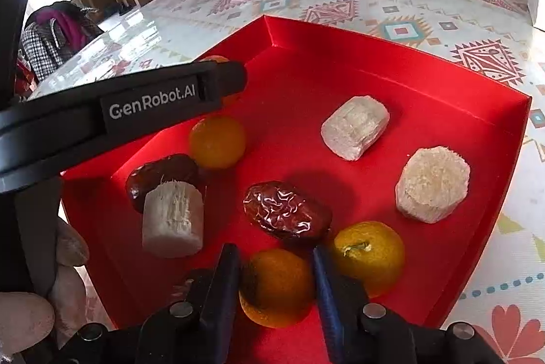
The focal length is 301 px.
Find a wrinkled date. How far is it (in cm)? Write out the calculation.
Pixel: (287, 211)
Endpoints: (248, 188), (323, 239)
Apparent size = √((323 − 248)² + (239 − 188)²) = 91 px
Actual size ≈ 4.3 cm
Distance from the camera = focal length × actual size ÷ apparent size = 301 × 4.3 ÷ 91 = 14.2 cm
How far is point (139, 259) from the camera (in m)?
0.163
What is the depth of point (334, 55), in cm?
22.4
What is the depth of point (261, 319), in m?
0.104
